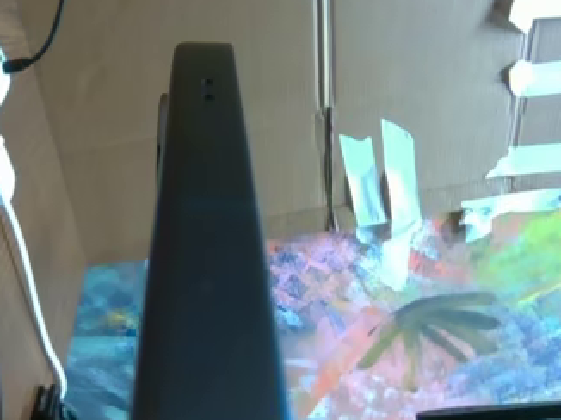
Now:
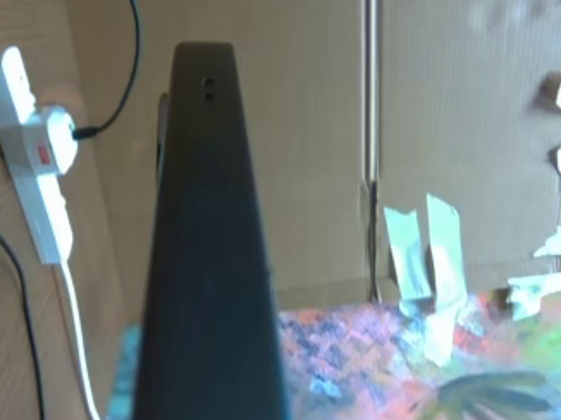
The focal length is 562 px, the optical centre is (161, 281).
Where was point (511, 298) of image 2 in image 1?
[464, 221]
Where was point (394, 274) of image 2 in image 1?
[351, 202]
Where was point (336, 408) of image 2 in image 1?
[298, 337]
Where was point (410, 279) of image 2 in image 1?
[366, 206]
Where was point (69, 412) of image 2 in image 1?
[24, 354]
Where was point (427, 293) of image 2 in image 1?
[383, 219]
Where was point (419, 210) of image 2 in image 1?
[373, 136]
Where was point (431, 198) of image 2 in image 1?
[385, 124]
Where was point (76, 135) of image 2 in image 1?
[8, 67]
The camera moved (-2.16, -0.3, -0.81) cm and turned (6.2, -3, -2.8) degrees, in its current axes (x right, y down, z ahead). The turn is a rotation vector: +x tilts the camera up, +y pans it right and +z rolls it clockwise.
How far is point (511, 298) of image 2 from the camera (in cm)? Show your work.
Match in image 1: (464, 221)
Lens distortion: small
Without the rotation = (464, 221) rotated by (-6.2, 3, 2.8) degrees = (503, 297)
Disparity in x = 503 - 511 = -8 px, too small to triangulate
Depth by eye ≈ 98.6 cm
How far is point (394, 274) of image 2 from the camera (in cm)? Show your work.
Match in image 1: (351, 202)
Lens distortion: small
Without the rotation = (351, 202) rotated by (-6.2, 3, 2.8) degrees = (385, 273)
Disparity in x = 385 - 394 = -9 px, too small to triangulate
Depth by eye ≈ 97.3 cm
